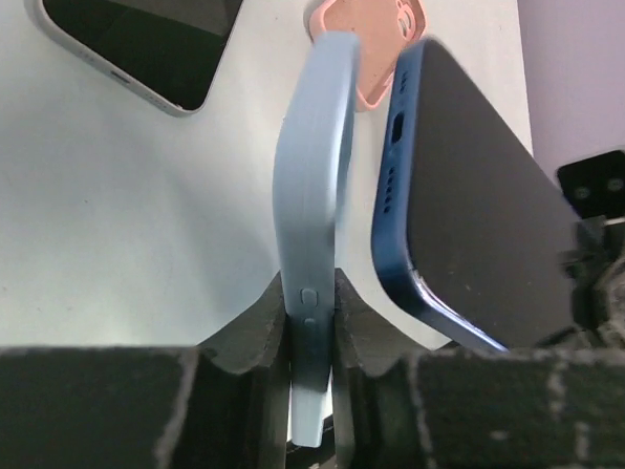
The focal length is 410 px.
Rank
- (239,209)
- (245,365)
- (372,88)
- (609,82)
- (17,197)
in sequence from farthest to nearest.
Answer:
(609,82), (372,88), (239,209), (17,197), (245,365)

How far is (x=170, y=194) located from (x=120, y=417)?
0.160 meters

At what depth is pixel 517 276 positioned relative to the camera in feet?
0.343

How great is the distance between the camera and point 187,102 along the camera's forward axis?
0.597 ft

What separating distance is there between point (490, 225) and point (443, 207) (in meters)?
0.022

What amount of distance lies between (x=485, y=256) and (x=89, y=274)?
5.41 inches

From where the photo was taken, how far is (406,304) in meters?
0.076

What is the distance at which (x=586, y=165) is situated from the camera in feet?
0.833

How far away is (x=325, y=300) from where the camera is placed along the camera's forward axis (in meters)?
0.094

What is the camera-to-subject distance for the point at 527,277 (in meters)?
0.110

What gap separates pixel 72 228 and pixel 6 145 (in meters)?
0.034

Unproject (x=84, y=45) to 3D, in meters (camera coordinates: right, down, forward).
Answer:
(-0.085, -0.070, 0.151)

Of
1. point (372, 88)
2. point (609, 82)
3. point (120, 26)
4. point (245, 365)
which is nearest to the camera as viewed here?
point (245, 365)

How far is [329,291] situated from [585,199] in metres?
0.239

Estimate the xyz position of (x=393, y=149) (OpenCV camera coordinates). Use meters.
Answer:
(0.017, -0.017, 0.084)

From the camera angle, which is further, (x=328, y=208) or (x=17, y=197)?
(x=17, y=197)

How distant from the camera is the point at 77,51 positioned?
153 millimetres

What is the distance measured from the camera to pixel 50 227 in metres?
0.145

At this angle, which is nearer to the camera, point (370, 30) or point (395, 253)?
point (395, 253)

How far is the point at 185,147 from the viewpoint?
0.614 ft

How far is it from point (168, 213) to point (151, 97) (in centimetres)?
5.0

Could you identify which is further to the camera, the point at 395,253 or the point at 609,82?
the point at 609,82

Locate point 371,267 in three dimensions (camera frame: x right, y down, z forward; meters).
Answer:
(0.042, 0.023, 0.292)
